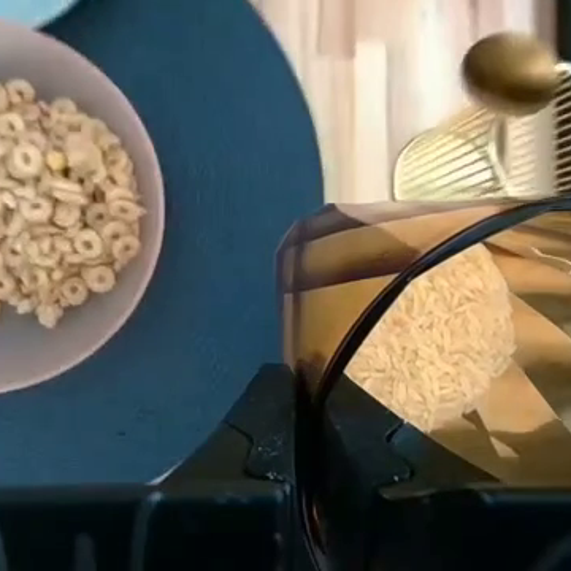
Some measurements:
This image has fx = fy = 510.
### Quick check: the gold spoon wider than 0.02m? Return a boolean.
true

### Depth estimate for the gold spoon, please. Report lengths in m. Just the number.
0.222

